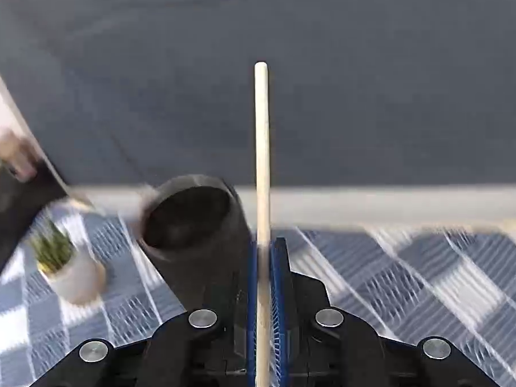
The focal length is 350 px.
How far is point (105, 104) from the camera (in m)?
0.502
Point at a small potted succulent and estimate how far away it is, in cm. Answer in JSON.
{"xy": [74, 276], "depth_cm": 41.9}
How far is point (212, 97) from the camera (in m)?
0.454
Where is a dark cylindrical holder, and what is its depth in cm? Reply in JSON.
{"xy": [192, 230], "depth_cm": 37.7}
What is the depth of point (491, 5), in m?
0.288
